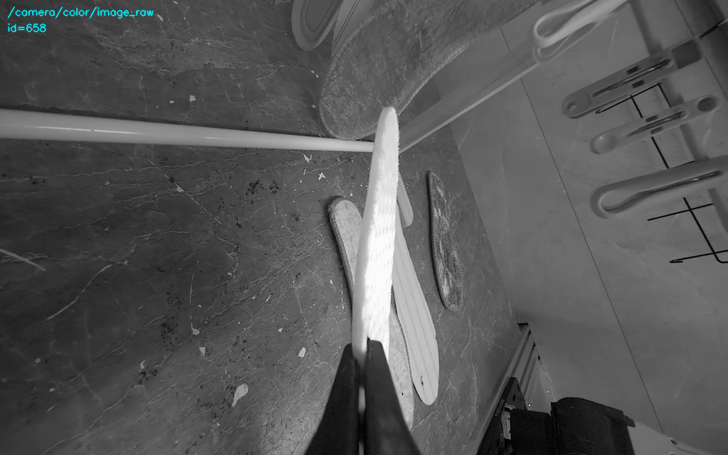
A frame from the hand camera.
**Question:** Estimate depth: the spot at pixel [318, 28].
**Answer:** 0.284 m

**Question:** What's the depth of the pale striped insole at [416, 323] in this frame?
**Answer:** 0.333 m

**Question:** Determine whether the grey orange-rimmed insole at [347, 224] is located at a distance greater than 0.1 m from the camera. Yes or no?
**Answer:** Yes

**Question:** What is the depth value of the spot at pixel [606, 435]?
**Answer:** 0.311 m

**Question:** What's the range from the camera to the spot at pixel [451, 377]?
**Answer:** 0.356 m

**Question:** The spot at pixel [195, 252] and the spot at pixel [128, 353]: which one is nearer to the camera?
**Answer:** The spot at pixel [128, 353]

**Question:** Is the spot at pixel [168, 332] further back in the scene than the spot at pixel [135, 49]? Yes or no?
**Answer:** No

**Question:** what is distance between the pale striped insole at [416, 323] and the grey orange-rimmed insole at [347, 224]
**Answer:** 0.159 m

